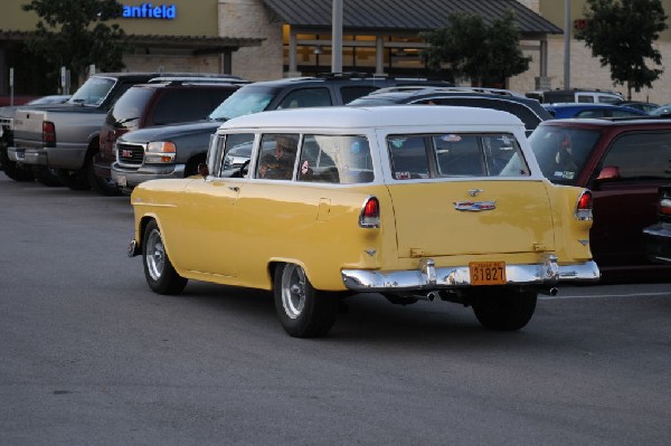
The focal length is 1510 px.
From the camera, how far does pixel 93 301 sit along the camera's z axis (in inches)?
507

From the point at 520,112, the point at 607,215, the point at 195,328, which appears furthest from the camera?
the point at 520,112

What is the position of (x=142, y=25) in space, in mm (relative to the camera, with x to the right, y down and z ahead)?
(-7780, -7983, 60875)

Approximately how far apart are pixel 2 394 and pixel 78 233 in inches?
413

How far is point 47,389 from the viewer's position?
8.88 m

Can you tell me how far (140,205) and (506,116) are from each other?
3796 mm

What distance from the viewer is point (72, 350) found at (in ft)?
33.8

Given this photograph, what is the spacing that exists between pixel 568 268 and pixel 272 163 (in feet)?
7.97

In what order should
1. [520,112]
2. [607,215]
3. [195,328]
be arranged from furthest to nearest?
[520,112] → [607,215] → [195,328]

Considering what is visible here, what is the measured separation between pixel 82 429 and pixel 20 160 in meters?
19.1

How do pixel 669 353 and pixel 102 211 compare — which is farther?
pixel 102 211

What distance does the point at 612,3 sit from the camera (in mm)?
57906

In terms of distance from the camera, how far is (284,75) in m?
63.7

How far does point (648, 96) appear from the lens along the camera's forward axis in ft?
226

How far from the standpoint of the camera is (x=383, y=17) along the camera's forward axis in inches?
2452

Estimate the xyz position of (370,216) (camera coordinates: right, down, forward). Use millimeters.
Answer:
(239, -45, 10234)

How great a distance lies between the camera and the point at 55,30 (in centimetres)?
5706

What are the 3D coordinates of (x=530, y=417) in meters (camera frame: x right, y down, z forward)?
(1.06, 1.06, 8.22)

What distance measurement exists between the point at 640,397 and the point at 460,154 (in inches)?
108

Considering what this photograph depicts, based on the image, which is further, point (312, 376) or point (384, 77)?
point (384, 77)

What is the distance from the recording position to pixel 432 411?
833cm

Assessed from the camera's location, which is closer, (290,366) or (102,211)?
(290,366)

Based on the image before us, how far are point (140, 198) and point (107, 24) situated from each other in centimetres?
4699
